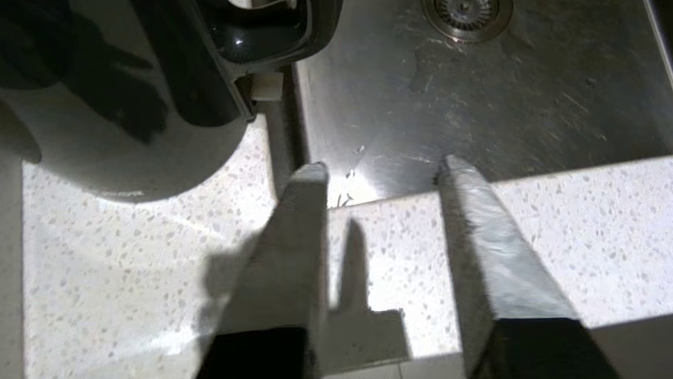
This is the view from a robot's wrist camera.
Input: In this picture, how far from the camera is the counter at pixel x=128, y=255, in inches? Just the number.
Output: 10.8
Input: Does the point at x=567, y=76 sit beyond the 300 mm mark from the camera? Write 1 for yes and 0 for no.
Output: 1
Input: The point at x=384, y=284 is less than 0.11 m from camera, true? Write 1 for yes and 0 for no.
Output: 0
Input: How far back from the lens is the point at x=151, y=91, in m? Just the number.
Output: 0.190
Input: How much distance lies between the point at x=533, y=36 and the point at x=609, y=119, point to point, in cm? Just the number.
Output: 13.8
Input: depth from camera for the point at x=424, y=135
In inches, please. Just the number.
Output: 21.2
